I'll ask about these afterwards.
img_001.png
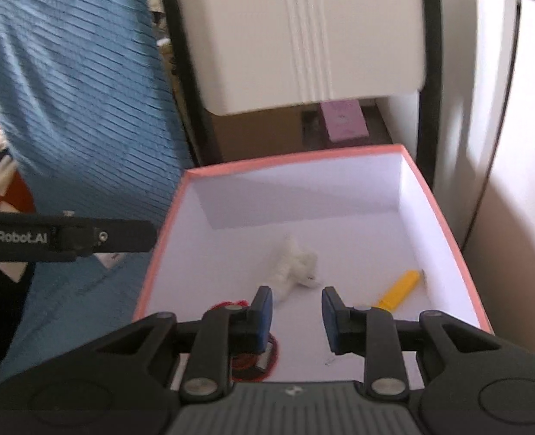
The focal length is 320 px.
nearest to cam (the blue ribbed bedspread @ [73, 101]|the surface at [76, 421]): The surface at [76, 421].
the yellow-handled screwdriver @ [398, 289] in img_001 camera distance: 0.34 metres.
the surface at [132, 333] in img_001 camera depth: 0.08 metres.
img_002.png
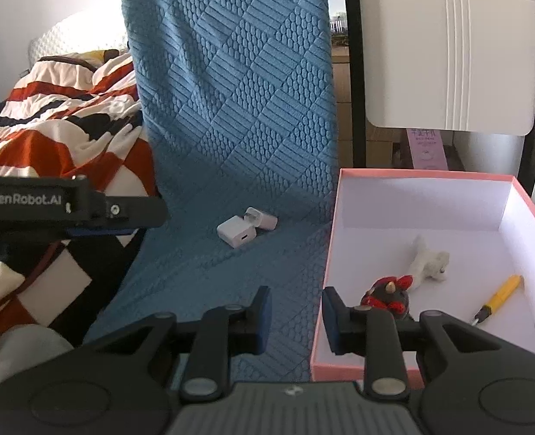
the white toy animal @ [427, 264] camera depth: 0.41 metres.
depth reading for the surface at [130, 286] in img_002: 0.52 metres.
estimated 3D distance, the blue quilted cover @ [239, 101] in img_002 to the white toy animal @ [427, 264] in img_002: 0.38 metres.
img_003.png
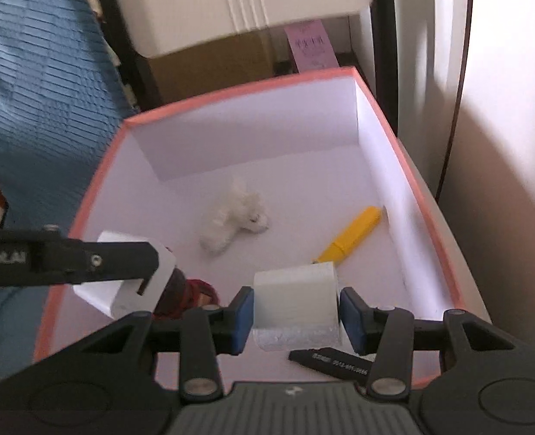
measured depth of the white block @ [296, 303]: 0.13 metres.
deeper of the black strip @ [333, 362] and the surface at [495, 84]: The surface at [495, 84].
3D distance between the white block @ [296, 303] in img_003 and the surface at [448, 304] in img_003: 0.11 metres.
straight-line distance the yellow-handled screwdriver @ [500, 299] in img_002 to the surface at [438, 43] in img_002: 0.37 metres.
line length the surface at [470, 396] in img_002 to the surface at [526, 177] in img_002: 0.62 metres.
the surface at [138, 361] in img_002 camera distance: 0.06 metres.
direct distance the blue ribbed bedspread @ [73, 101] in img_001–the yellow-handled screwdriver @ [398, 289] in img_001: 0.51 metres.
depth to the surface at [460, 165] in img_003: 0.42 metres.
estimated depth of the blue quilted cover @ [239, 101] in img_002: 0.49 metres.
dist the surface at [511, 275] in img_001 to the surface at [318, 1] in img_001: 0.47 metres.
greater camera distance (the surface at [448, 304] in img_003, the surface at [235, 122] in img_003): The surface at [235, 122] in img_003.
